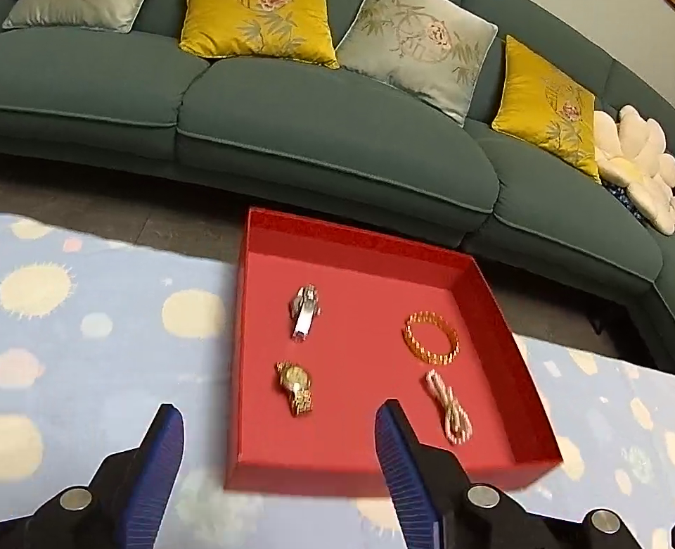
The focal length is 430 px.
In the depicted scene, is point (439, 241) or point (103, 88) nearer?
point (103, 88)

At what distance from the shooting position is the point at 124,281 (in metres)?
0.328

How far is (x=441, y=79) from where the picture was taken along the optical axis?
112.6cm

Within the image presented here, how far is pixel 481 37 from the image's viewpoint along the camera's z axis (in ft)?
3.755

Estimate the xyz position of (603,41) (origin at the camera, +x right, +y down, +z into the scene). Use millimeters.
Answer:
(1144, -979, 1385)

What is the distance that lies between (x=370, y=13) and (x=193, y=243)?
833 mm

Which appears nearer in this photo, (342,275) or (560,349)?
(342,275)

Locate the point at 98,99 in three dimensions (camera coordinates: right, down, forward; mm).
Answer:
(-456, -355, 715)

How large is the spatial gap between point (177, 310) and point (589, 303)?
1.560 m

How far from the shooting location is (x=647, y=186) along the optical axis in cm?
128.1

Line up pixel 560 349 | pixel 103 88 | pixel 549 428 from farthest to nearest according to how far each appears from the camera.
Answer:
pixel 103 88 > pixel 560 349 > pixel 549 428

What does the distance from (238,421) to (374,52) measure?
114.5 cm

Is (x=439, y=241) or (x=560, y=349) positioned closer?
(x=560, y=349)

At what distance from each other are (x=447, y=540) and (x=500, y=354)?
0.336 m

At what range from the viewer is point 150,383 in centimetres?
26.9

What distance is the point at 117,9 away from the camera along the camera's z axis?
0.883 m

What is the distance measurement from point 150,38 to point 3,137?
440 mm

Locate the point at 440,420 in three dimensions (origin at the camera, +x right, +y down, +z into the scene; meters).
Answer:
(0.085, 0.115, 0.331)

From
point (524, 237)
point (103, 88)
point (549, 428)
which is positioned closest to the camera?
point (549, 428)

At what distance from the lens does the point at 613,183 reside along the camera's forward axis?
48.65 inches

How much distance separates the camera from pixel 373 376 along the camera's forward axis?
0.344m

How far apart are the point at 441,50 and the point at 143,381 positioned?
1177 mm

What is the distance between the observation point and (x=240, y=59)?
0.958m
